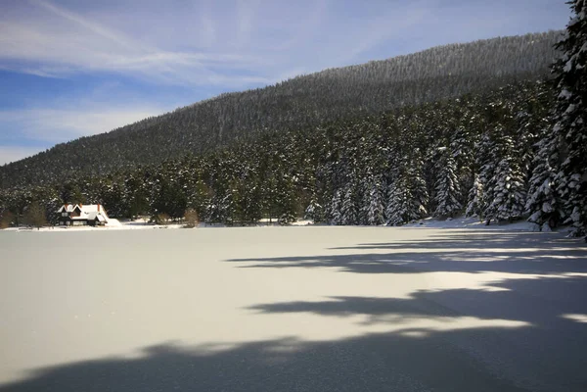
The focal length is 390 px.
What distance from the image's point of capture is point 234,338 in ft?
18.7

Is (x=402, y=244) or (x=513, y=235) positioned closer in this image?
(x=402, y=244)

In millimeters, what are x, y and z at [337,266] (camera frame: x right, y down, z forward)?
(1514, 2433, 13555)

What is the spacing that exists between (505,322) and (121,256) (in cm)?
1727

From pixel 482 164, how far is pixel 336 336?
5299cm

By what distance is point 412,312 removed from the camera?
7.11 m

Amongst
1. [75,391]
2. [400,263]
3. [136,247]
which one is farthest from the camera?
[136,247]

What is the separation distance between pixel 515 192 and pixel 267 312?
3904 cm

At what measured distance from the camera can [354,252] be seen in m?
18.7

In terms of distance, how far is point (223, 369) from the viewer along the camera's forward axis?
178 inches

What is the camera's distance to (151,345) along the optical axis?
5.46 m

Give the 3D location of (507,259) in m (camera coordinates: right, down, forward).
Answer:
(7.93, 2.34, 14.46)

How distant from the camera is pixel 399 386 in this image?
4.02 metres

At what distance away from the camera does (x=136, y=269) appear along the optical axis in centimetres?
1352

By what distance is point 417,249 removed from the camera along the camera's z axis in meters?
19.6

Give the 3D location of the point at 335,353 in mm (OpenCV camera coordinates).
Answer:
(536, 2025, 5027)

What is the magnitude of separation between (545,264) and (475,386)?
11.1 m

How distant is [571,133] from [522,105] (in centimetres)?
4748

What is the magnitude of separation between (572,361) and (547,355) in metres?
0.26

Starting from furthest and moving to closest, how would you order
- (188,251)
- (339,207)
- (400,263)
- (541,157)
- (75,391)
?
1. (339,207)
2. (541,157)
3. (188,251)
4. (400,263)
5. (75,391)

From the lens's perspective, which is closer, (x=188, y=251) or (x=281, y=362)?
(x=281, y=362)

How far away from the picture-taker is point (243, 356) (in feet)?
16.3
